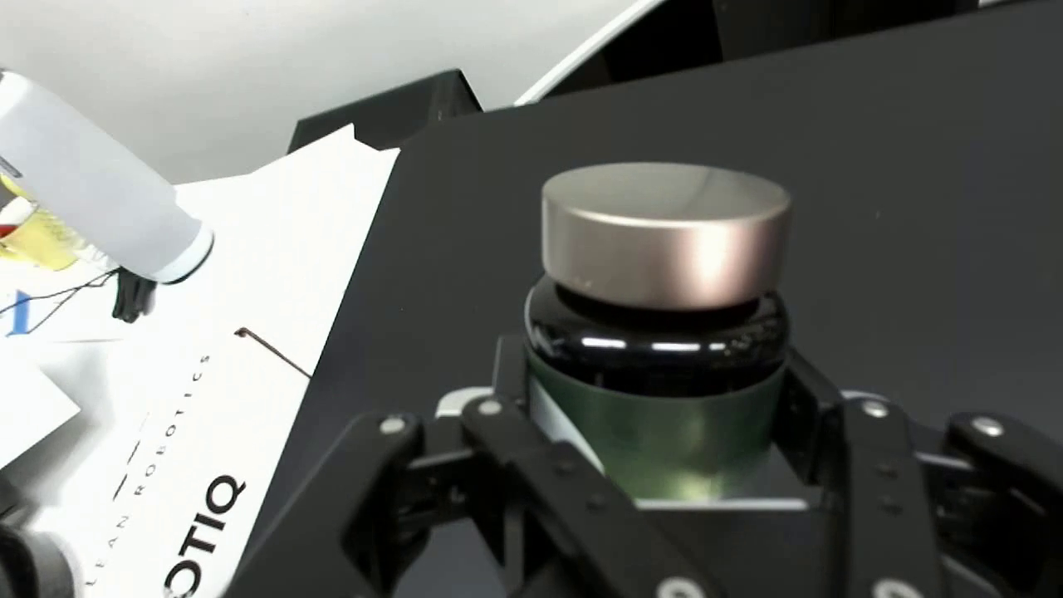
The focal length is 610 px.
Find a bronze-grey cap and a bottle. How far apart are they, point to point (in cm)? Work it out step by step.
Bronze-grey cap: at (662, 231), depth ≈ 12.2 cm
Bottle: at (658, 322), depth ≈ 13.3 cm
Offset in the image plane ≈ 1.9 cm
Depth offset = 13.3 - 12.2 = 1.1 cm
Straight-line distance = √(offset in the image plane² + depth offset²) = √(1.9² + 1.1²) = 2.2 cm
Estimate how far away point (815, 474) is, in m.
0.133
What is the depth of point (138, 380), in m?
0.507
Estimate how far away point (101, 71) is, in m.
1.437
